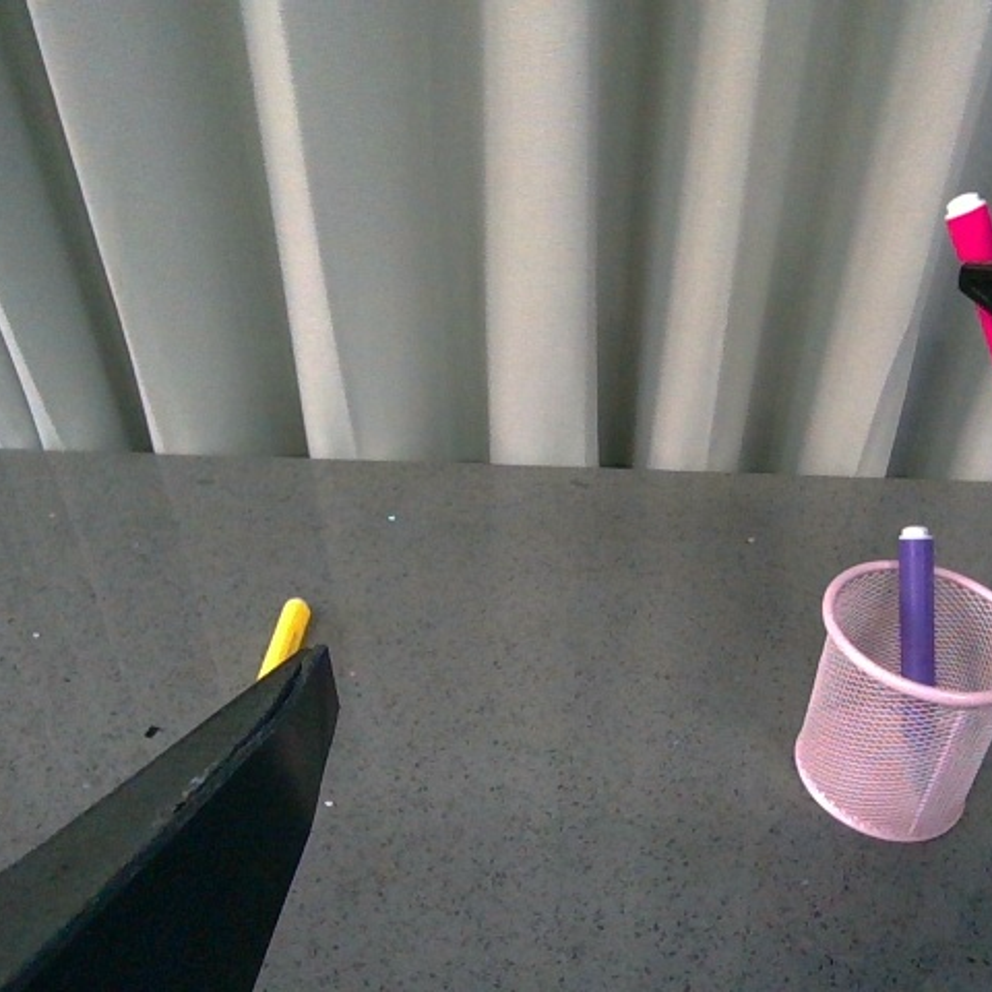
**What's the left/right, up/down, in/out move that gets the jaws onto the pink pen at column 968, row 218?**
13.3 centimeters right / 1.1 centimeters up / 23.8 centimeters forward.

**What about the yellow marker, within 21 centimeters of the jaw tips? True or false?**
False.

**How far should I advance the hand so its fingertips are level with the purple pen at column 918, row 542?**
Around 23.3 centimeters.

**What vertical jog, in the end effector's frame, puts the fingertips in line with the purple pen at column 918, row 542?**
12.8 centimeters down.

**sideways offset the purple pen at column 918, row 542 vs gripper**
14.1 centimeters right.

